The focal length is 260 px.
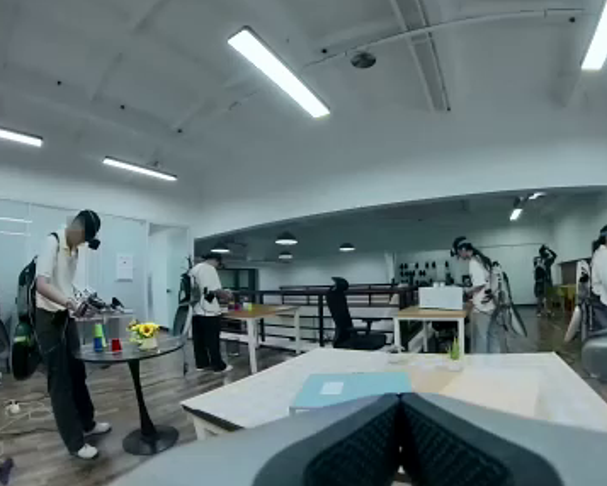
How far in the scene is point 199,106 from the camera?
3.770 m

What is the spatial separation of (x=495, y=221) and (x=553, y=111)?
295.8 centimetres

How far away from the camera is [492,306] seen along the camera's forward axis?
2.025m

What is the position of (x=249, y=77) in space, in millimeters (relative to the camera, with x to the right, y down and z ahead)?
(-790, -2074, 3143)

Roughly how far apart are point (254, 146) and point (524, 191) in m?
4.398

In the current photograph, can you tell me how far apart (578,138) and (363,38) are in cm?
271.5

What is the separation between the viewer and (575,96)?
1.664 metres

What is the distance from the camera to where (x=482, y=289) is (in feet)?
6.937

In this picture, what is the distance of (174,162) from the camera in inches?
208.63

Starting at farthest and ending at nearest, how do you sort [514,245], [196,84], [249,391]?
[514,245]
[196,84]
[249,391]

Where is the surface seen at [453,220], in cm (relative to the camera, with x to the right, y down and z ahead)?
(303.0, -53.2, 468.8)

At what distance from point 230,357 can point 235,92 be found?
145.13 inches

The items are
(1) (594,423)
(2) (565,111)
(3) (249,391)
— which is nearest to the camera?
(1) (594,423)

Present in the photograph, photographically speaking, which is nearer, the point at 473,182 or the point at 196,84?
the point at 473,182

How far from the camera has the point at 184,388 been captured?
8.534 feet

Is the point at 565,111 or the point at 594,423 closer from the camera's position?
the point at 594,423

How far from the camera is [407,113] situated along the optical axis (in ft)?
10.266

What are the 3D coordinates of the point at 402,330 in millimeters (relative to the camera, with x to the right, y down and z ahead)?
(1193, 1114, 2947)

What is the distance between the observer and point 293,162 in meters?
4.242

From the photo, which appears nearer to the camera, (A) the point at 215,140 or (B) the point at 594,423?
(B) the point at 594,423

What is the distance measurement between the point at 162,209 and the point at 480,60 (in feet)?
18.482

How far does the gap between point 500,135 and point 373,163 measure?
170.5 cm

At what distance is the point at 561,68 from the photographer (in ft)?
5.225
